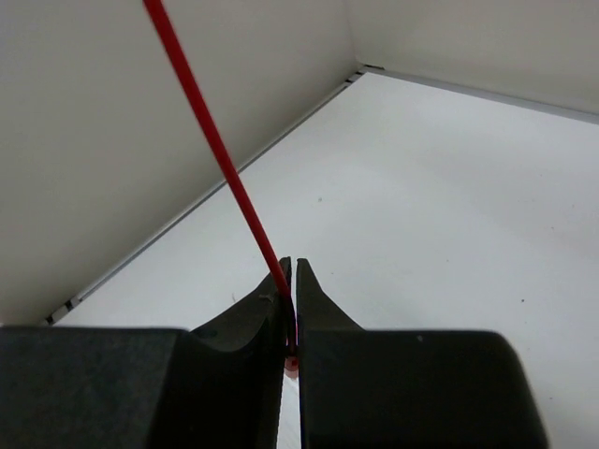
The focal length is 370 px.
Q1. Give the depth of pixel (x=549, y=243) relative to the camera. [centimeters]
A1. roughly 36.6 centimeters

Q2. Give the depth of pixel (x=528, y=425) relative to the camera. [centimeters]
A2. roughly 2.9 centimeters

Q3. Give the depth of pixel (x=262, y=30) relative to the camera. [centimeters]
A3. roughly 55.6 centimeters

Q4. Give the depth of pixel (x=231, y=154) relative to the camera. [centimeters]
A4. roughly 61.1 centimeters

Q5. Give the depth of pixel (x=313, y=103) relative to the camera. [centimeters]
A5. roughly 68.5 centimeters

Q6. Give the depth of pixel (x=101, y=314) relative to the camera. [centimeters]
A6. roughly 46.6 centimeters

